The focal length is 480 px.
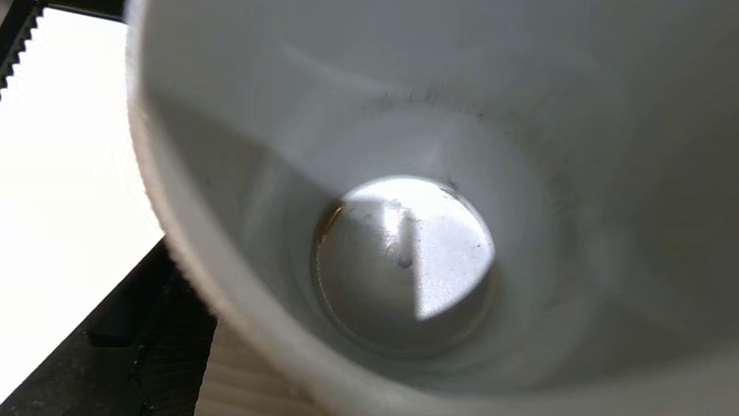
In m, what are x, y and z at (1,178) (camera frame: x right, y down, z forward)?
(-0.124, -0.010, 0.165)

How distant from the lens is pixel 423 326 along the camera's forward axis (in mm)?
160

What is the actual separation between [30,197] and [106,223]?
2.8cm

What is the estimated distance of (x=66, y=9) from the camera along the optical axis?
0.19m

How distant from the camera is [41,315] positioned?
15.0 centimetres

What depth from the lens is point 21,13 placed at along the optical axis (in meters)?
0.19

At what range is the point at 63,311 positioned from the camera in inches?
5.94

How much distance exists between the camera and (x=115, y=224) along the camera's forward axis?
161 mm

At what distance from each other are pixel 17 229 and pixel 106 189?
30 mm

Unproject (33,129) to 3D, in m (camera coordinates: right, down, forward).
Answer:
(-0.117, -0.027, 0.171)

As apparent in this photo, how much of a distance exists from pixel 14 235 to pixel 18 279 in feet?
0.05

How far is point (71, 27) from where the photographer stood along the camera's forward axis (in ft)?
0.61

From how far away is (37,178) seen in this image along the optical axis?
0.17m

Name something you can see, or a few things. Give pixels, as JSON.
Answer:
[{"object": "grey cup", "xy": [467, 239]}]
